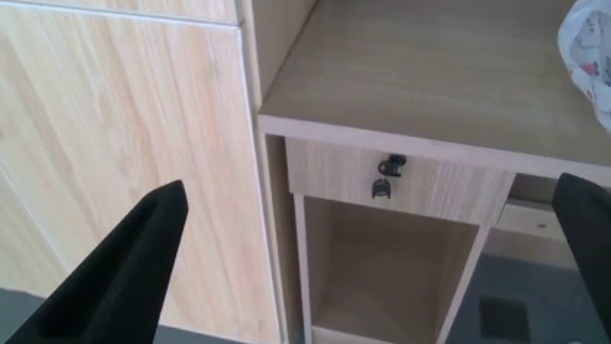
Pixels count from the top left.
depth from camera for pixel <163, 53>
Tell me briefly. It's about 529 millimetres away.
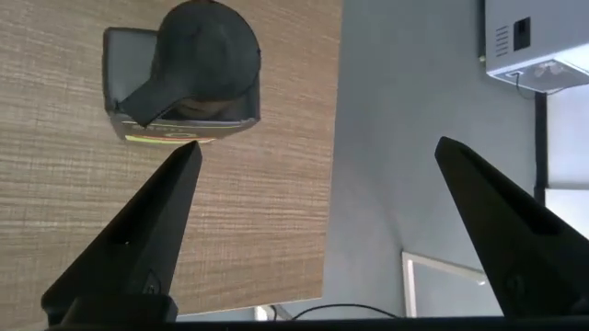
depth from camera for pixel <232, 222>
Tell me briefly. It's about 233 millimetres away.
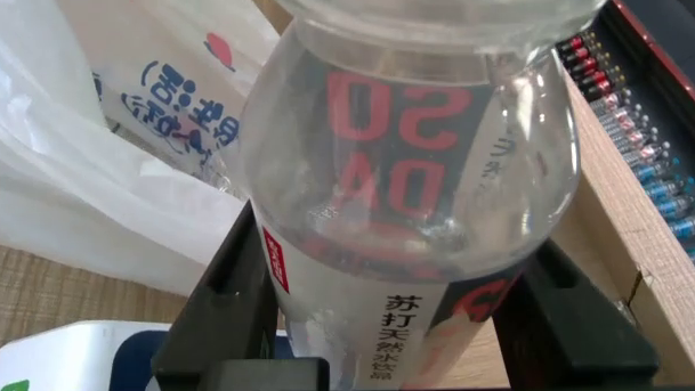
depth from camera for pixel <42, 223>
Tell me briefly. It's about 149 millimetres away.
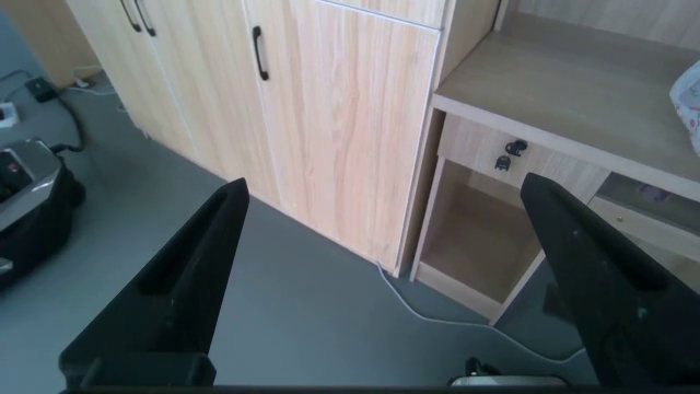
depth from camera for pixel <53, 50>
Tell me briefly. It's about 1715 millimetres away.
